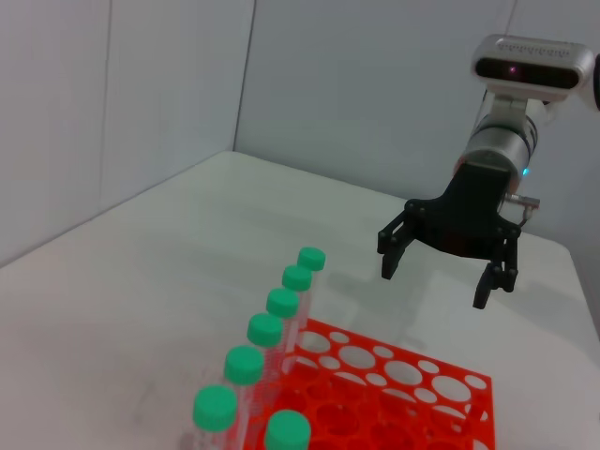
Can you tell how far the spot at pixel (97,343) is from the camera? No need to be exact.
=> about 478 millimetres
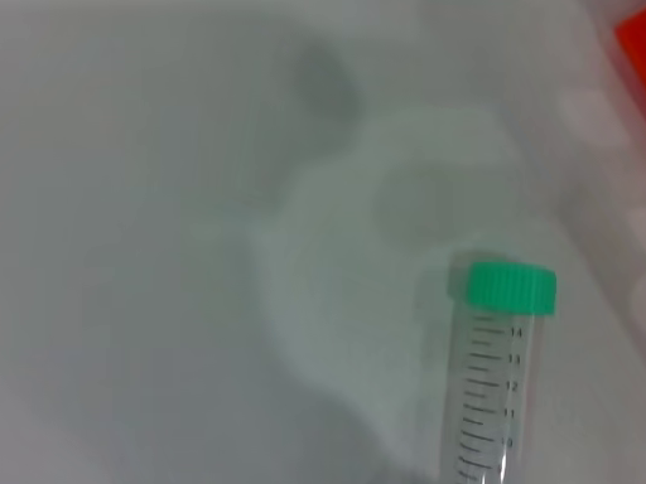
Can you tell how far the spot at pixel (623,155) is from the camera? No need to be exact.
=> about 212 millimetres
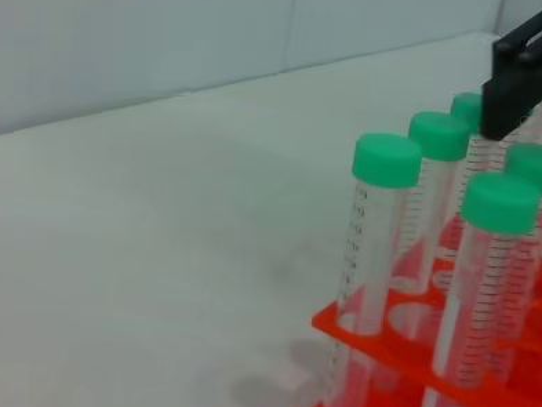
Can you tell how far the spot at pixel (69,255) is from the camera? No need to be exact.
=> about 405 millimetres
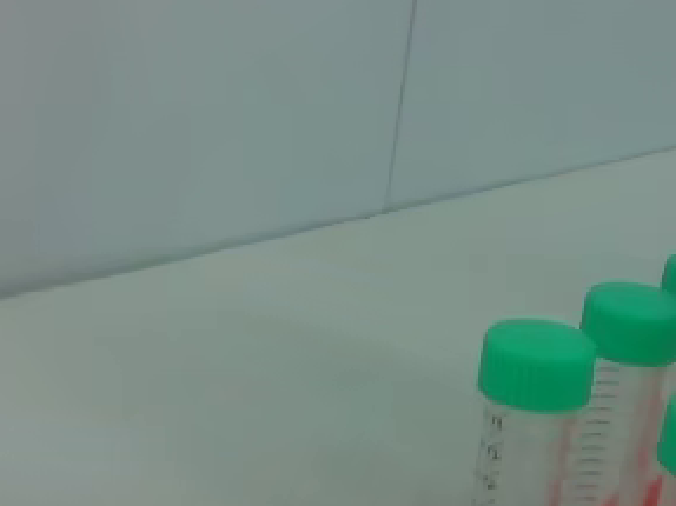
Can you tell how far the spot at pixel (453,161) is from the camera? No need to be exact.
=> about 757 millimetres
